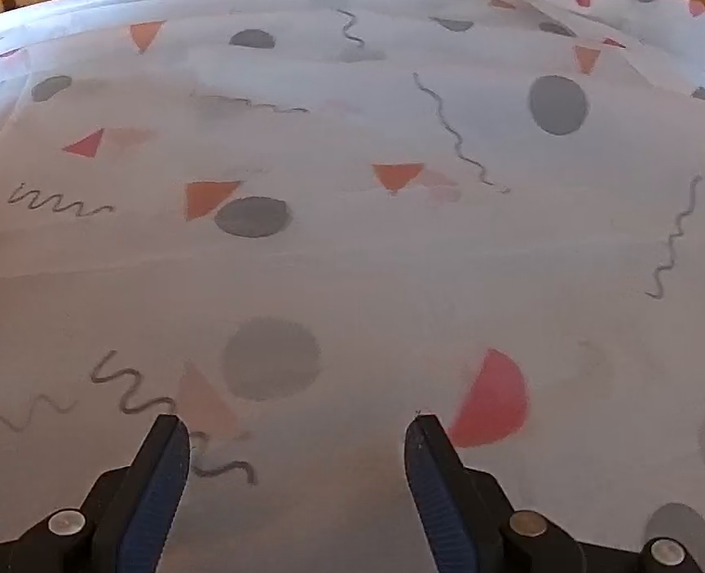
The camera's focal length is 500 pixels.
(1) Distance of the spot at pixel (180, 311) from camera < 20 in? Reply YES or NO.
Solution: YES
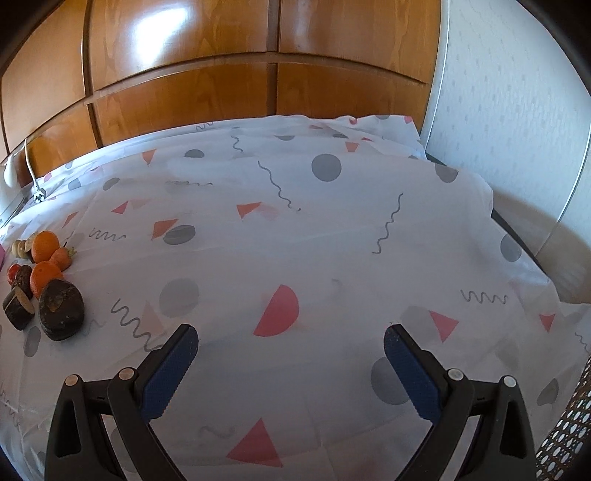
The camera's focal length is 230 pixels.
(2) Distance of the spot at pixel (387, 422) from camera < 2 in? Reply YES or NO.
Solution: NO
